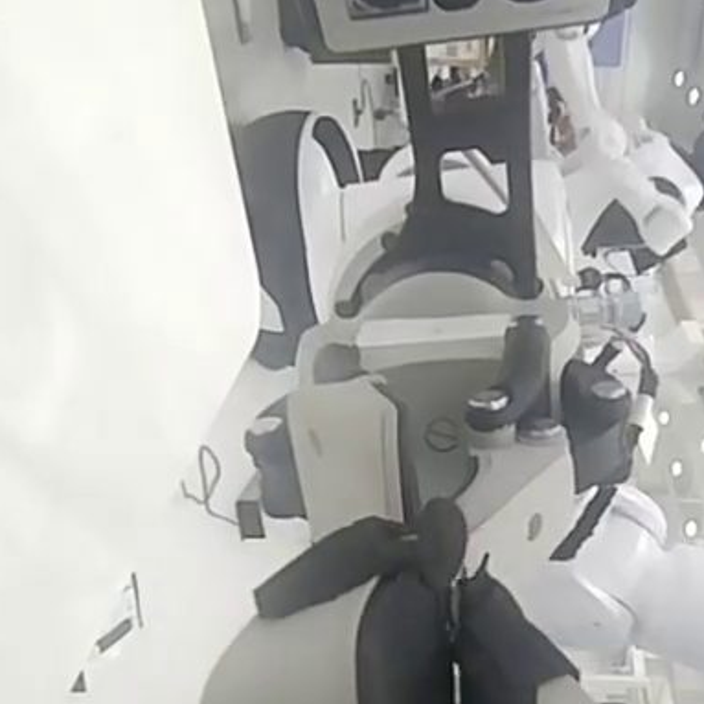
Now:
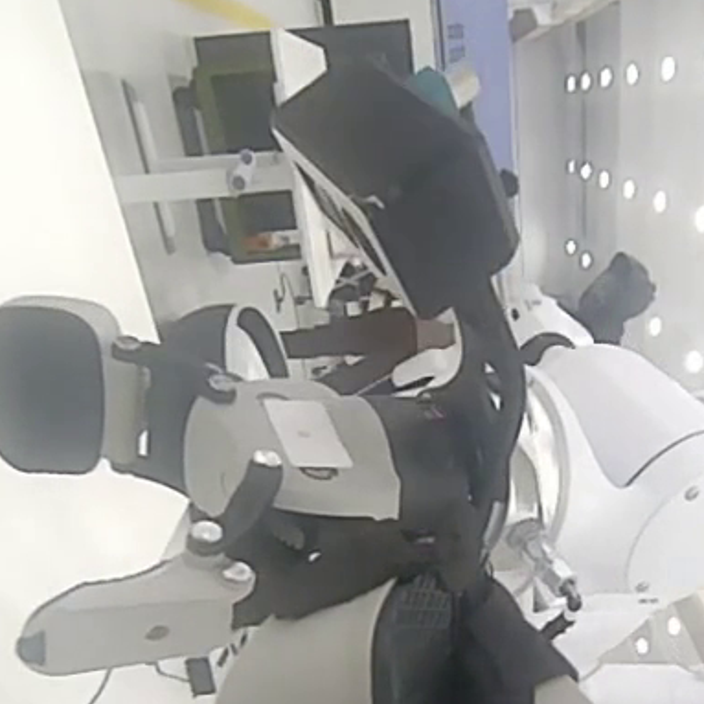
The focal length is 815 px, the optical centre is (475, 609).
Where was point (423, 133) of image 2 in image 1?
moved
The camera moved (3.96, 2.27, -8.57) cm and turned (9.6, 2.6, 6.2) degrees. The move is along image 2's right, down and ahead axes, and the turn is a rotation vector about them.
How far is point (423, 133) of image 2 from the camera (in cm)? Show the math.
Match in image 1: it moved, so can't triangulate
Depth ~ 17.5 cm
